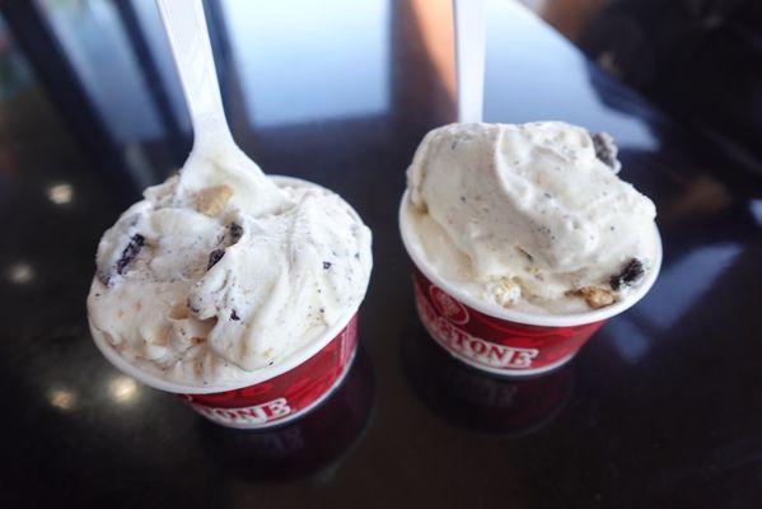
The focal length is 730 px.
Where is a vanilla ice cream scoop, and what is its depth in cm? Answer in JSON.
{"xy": [225, 271], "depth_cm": 22.2}
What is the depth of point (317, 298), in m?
0.229
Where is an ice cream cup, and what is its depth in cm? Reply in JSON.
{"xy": [269, 382], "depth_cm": 23.4}
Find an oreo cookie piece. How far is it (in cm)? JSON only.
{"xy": [124, 258], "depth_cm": 23.9}
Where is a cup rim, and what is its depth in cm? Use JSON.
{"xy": [251, 376], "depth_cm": 22.5}
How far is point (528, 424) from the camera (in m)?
0.272
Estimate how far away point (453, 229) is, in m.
0.250
